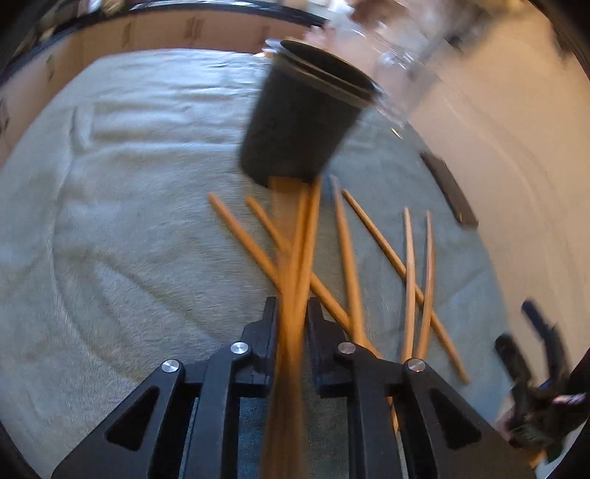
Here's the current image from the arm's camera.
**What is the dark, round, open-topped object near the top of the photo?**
It looks like a dark cup or utensil holder, tilted to one side.

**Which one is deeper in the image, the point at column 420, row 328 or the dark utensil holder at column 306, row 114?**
point at column 420, row 328

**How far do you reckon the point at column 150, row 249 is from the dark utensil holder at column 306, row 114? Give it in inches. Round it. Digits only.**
5

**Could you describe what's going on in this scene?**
A black gripper reaches over a table covered with a blue-grey cloth, where thin orange-brown sticks are scattered about. A dark cup is tilted above them, and some of the sticks are blurred as if moving. Pale cabinets stand in the background.

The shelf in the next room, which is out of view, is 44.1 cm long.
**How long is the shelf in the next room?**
44.1 cm

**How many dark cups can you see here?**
Just one.

